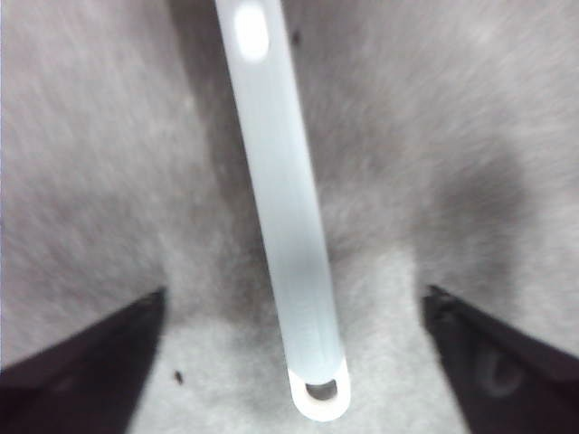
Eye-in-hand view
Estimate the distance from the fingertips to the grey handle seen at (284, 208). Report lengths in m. About 0.030 m.
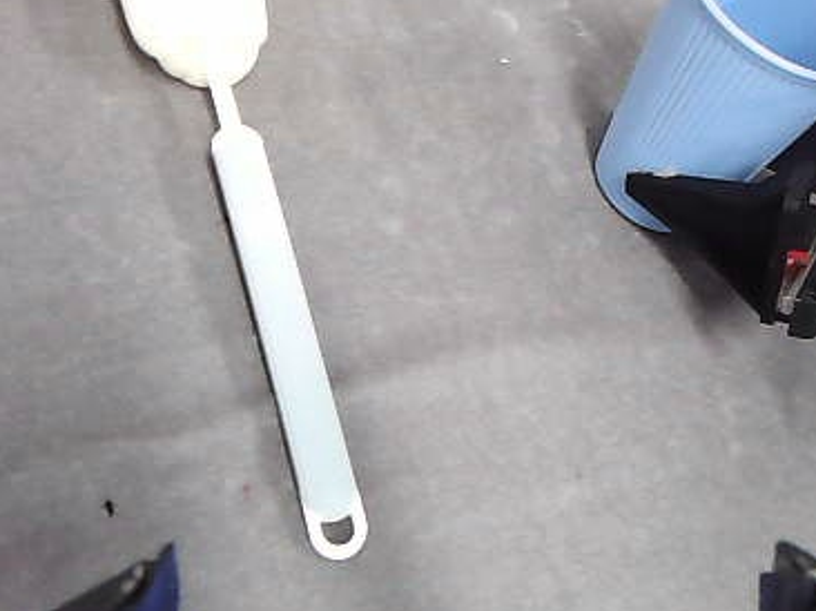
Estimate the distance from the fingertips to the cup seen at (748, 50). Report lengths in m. About 0.271 m.
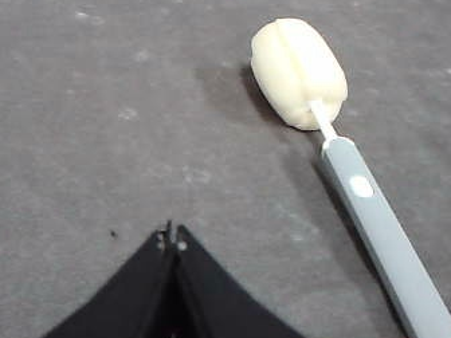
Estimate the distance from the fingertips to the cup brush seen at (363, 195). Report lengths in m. About 0.213 m.
